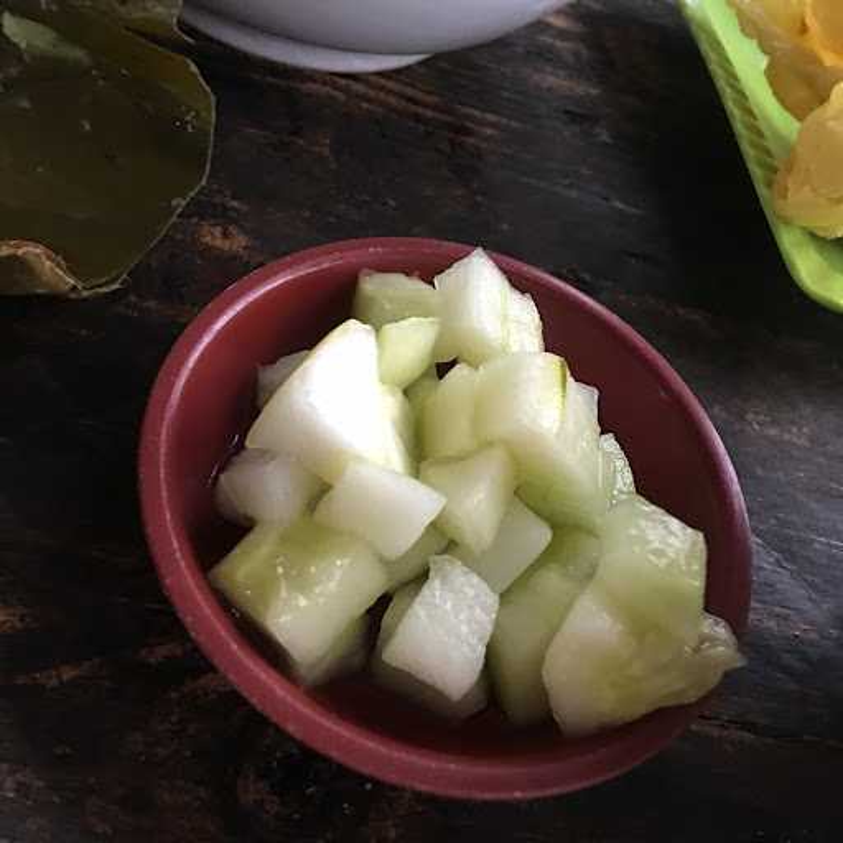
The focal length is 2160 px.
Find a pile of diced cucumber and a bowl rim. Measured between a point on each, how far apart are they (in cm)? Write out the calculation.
Pile of diced cucumber: pixel (461, 521), depth ≈ 37.8 cm
Bowl rim: pixel (287, 692), depth ≈ 36.1 cm
Offset across the image ≈ 4.1 cm
Depth offset = 37.8 - 36.1 = 1.7 cm
Straight-line distance = √(offset across the image² + depth offset²) = √(4.1² + 1.7²) = 4.4 cm
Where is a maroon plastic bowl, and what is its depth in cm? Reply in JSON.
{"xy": [353, 703], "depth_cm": 38.5}
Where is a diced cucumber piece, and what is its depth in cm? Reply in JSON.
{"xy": [628, 666], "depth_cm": 37.0}
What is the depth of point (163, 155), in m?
0.438
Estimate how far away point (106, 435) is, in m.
0.419
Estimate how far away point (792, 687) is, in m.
0.424
